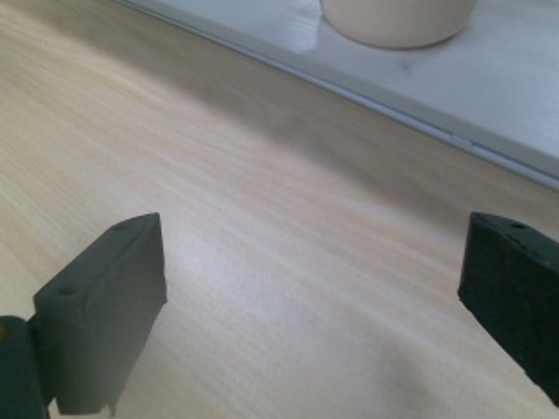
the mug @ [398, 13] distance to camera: 7 inches.
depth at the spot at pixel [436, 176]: 7 inches.
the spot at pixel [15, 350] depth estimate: 2 inches.
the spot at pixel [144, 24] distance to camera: 10 inches.
